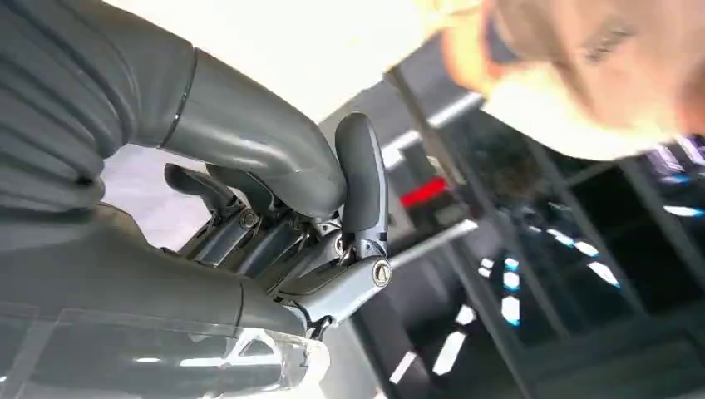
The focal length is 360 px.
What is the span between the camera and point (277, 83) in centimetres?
50.6

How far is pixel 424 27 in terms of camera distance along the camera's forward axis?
1.799 ft

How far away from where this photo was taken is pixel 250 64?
449mm
